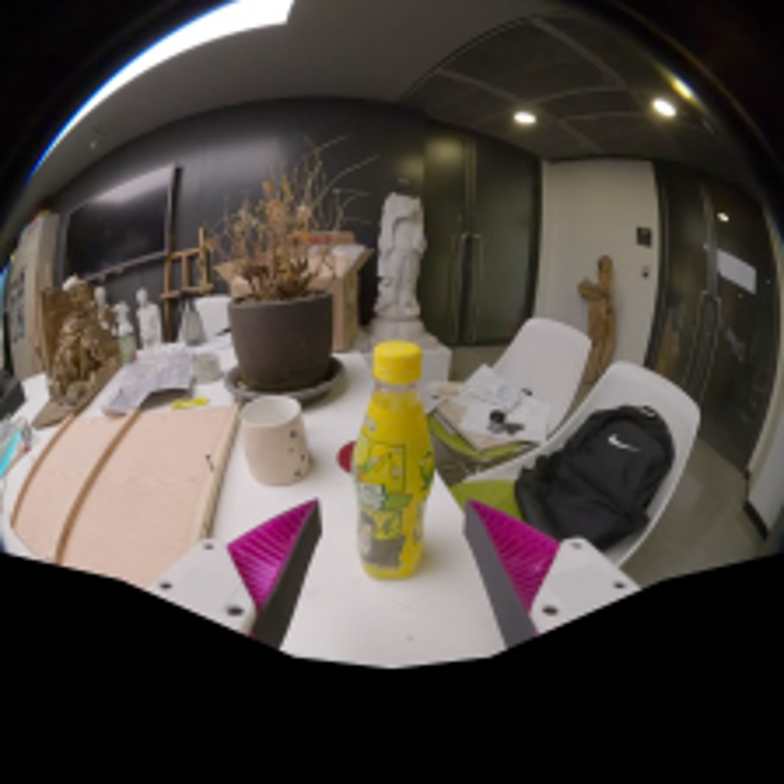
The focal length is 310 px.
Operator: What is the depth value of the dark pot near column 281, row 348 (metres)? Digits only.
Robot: 0.536
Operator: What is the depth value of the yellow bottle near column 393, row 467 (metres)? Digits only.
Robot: 0.204
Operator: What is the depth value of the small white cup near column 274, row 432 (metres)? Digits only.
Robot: 0.349
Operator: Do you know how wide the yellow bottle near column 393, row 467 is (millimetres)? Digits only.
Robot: 55
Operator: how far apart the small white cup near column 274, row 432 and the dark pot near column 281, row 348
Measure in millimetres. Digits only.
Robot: 235
